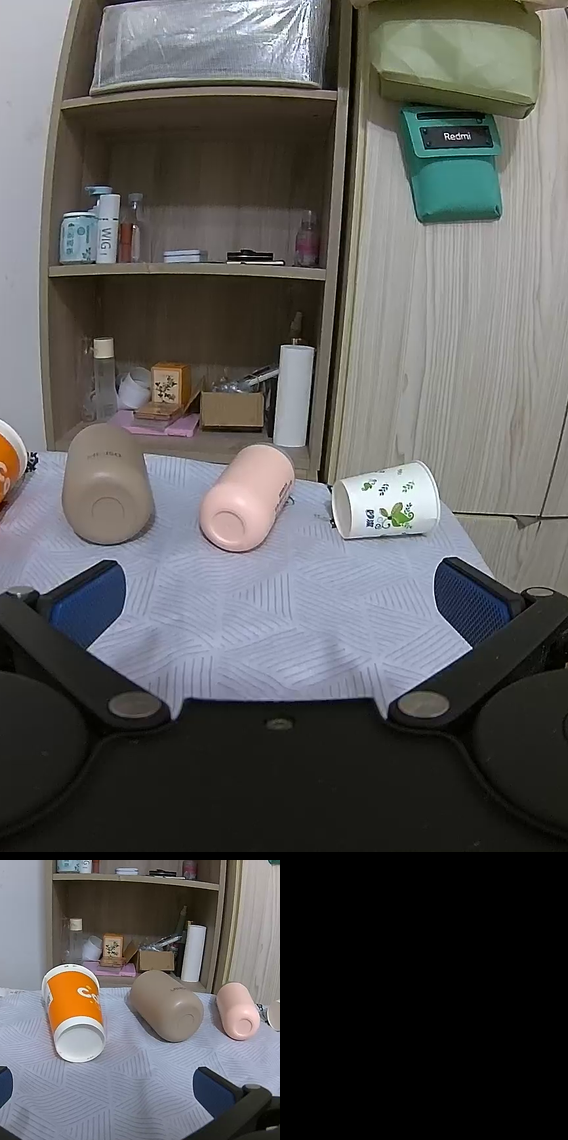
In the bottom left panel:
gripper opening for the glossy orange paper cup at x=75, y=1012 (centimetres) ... 6.8
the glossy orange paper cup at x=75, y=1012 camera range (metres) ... 0.319
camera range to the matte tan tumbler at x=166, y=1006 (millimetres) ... 350
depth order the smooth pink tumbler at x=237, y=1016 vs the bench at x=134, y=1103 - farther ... smooth pink tumbler
